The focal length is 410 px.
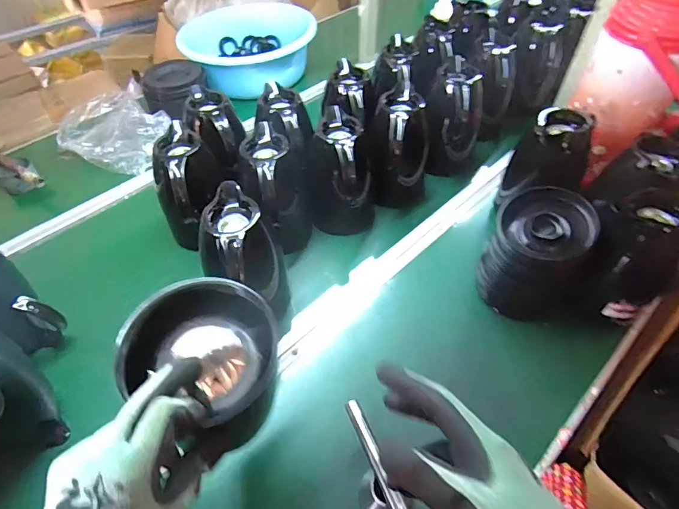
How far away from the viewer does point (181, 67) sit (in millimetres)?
1024

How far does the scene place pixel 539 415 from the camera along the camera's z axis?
602mm

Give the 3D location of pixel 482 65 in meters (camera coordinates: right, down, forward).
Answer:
(0.306, -0.408, 0.900)

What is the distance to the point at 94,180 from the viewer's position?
100.8cm

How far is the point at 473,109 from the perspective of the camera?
845 mm

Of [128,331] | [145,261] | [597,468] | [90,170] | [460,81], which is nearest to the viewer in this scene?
[128,331]

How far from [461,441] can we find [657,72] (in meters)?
0.73

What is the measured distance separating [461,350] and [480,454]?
41.2 centimetres

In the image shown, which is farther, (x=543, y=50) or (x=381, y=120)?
(x=543, y=50)

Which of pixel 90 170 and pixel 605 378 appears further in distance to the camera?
pixel 90 170

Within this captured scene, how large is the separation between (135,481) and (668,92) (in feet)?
2.97

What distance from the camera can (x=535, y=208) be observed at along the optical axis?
61.1cm

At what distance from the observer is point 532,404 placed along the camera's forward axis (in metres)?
0.61

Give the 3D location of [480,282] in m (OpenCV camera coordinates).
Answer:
(0.229, 0.046, 0.681)

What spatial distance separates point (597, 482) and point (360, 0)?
46.91 inches

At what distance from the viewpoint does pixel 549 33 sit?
92.1cm

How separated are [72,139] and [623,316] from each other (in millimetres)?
1182

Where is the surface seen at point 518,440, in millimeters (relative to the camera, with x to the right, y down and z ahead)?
(248, 259, 585)

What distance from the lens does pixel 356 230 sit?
79.1cm

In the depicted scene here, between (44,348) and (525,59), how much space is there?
1160 millimetres

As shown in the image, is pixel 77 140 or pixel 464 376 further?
pixel 77 140

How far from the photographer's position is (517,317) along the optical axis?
676 millimetres

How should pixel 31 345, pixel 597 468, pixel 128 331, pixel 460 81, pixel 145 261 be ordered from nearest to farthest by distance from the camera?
pixel 128 331 < pixel 597 468 < pixel 31 345 < pixel 460 81 < pixel 145 261
